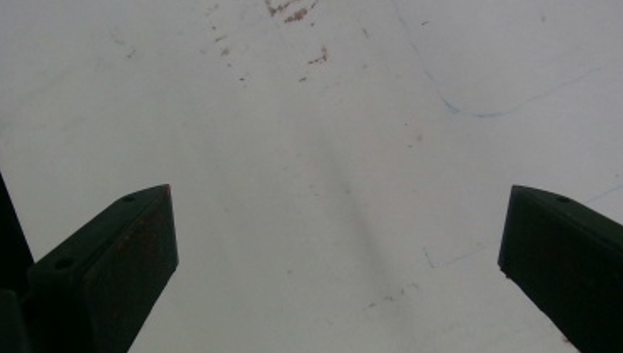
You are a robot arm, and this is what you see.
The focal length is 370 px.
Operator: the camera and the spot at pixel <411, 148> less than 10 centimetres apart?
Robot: No
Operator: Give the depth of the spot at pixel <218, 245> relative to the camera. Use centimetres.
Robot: 24.3
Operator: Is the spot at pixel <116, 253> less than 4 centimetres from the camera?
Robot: No
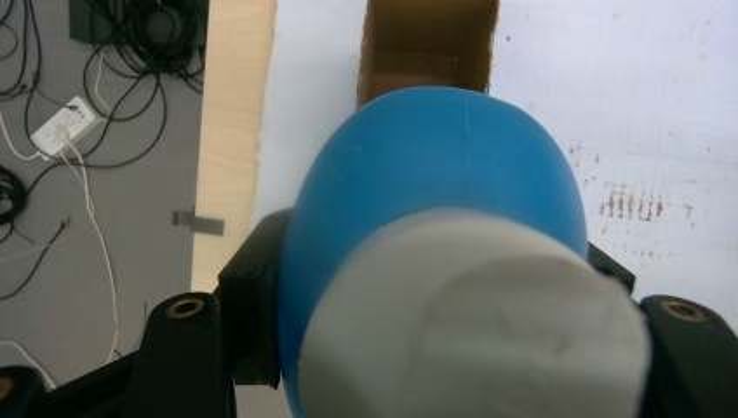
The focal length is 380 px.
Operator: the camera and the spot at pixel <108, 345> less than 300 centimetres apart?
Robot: Yes
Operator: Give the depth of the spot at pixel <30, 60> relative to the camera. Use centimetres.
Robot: 119.3
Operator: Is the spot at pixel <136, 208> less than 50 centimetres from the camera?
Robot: No
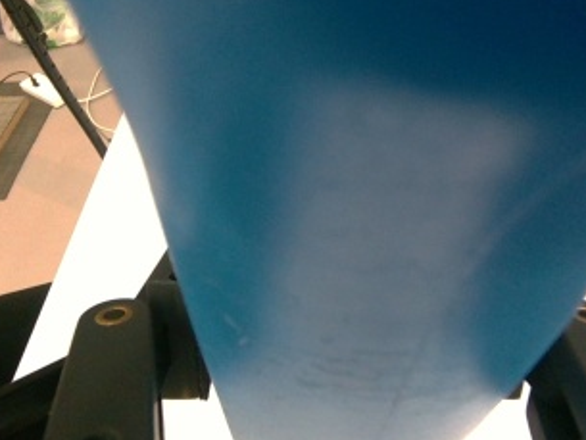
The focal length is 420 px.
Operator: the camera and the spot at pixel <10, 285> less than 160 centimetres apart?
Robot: Yes
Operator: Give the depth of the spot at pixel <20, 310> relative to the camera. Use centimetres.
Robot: 37.1
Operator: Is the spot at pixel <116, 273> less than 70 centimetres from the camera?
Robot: Yes
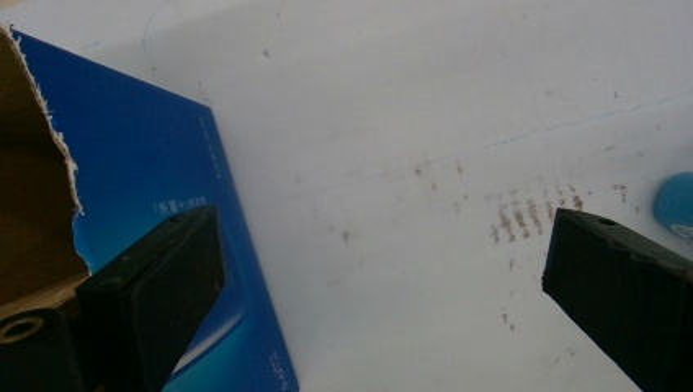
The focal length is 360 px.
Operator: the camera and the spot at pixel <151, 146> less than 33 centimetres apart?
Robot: Yes
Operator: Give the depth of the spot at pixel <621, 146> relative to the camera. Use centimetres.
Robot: 26.4
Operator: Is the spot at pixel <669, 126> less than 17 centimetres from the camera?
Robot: No
